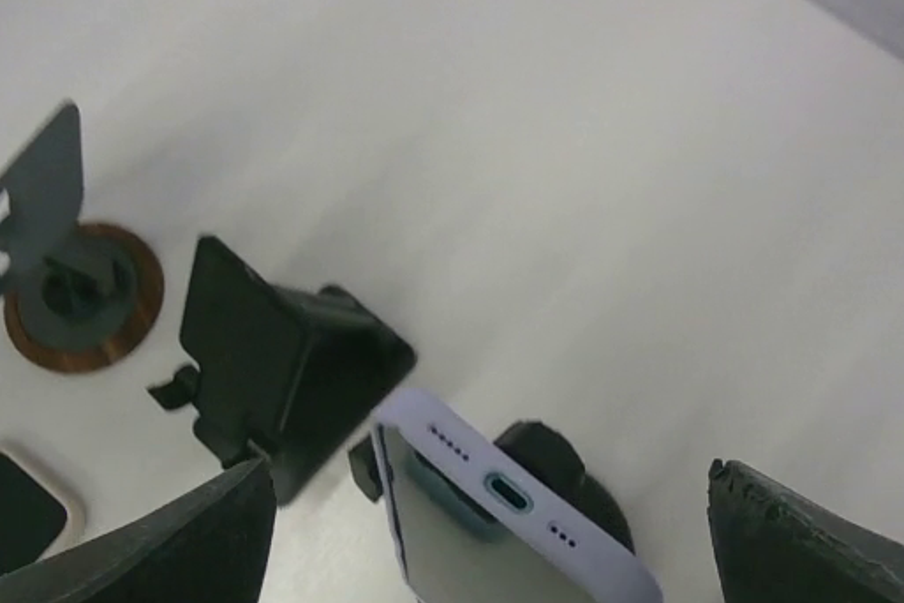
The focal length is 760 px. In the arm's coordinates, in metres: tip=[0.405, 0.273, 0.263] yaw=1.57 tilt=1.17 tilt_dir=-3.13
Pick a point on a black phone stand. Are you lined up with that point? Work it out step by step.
Black phone stand: pixel (300, 357)
Spot straight below the gripper: (488, 477)
Error right in the picture ≈ -0.084 m
Error up in the picture ≈ 0.075 m
Picture right, in the arm's axes = (cos(yaw), sin(yaw)) = (cos(1.57), sin(1.57)) = (0.001, 1.000)
Picture up, in the arm's axes = (-sin(yaw), cos(yaw)) = (-1.000, 0.001)
Move = error right × picture right + error up × picture up = -0.084 × (0.001, 1.000) + 0.075 × (-1.000, 0.001) = (-0.075, -0.084) m
Goal = tip + move = (0.405, 0.273) + (-0.075, -0.084) = (0.330, 0.189) m
Distance to move = √((-0.075)² + (-0.084)²) = 0.113 m
Lined up (within 0.02 m)? 0.113 ≥ 0.02, so no
